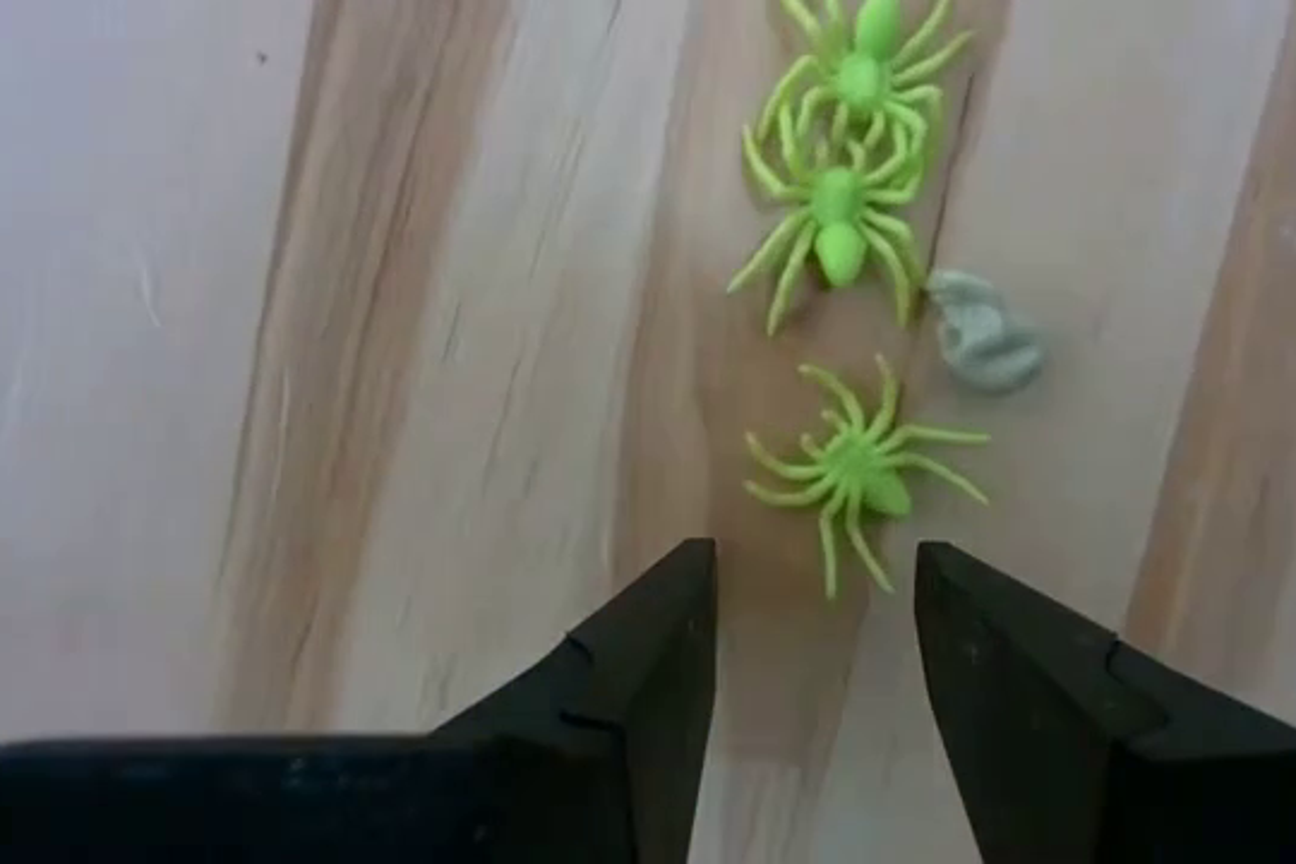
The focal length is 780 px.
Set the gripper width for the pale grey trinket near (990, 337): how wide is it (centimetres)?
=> 1.1 centimetres
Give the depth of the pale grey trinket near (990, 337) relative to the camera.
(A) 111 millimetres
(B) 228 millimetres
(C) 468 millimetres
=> A
